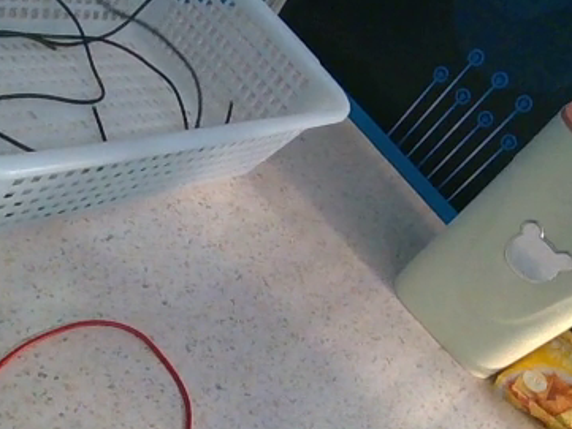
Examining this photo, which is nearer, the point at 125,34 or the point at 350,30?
the point at 125,34

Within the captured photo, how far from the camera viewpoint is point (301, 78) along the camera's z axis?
0.526m

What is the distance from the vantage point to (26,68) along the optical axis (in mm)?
485

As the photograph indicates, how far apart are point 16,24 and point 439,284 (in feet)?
1.359

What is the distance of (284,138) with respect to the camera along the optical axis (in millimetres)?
475

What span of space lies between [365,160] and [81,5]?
1.089 ft

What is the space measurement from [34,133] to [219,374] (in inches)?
8.70

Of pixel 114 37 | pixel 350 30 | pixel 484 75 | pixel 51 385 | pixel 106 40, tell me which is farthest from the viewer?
pixel 350 30

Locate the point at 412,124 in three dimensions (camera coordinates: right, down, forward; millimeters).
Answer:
(150, -107, 769)

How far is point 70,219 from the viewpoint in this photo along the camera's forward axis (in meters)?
0.413

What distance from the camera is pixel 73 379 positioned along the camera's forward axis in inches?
13.14

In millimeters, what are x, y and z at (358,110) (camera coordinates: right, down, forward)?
(90, -130, 801)

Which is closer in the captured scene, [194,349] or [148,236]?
[194,349]

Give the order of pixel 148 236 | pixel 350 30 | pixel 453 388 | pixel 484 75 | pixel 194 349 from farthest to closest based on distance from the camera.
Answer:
pixel 350 30 → pixel 484 75 → pixel 453 388 → pixel 148 236 → pixel 194 349

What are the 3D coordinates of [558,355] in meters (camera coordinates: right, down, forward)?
(0.238, 0.124, 0.553)

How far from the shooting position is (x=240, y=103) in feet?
1.823

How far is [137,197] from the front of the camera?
441mm

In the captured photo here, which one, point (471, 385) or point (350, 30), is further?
point (350, 30)

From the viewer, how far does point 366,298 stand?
53.0 centimetres

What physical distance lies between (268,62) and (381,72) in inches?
11.04

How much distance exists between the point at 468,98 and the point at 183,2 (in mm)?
338

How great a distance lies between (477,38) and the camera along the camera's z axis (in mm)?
704

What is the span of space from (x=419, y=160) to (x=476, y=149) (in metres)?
0.072
